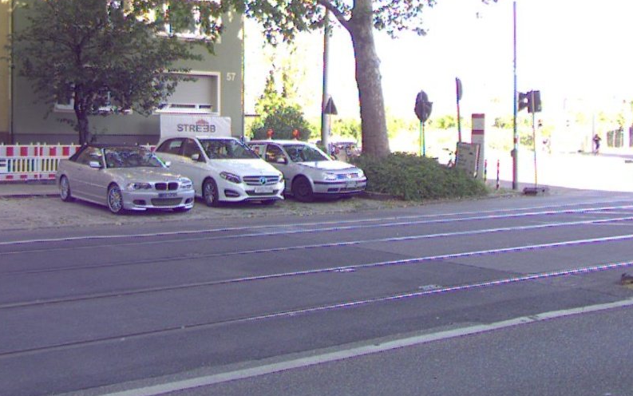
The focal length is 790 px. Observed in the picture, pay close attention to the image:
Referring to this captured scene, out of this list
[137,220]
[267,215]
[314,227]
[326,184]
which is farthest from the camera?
[326,184]

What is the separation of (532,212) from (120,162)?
8.14m

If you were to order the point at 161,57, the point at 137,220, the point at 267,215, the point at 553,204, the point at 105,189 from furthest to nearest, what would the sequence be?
1. the point at 161,57
2. the point at 553,204
3. the point at 105,189
4. the point at 267,215
5. the point at 137,220

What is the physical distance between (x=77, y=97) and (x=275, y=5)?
7619mm

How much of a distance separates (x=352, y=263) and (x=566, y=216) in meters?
6.97

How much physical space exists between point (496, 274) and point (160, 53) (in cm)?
1953

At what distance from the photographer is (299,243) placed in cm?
1044

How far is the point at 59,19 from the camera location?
24.1 m

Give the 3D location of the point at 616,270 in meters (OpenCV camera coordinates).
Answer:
(2.98, 0.67, 8.54)

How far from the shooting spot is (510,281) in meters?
8.07

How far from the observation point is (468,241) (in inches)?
432

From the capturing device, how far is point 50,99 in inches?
1067

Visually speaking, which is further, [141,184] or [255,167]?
[255,167]

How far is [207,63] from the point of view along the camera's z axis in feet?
103

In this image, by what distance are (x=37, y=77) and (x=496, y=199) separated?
1500cm

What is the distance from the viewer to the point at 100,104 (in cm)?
2840

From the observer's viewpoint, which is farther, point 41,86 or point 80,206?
point 41,86

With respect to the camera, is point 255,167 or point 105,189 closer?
point 105,189

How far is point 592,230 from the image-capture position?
12596mm

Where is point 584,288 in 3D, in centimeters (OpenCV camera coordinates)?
(245, 79, 783)

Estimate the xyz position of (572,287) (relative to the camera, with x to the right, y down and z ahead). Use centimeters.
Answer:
(236, 78, 789)

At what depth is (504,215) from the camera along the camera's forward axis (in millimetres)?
14693

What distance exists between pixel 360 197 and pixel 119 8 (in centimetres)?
1104
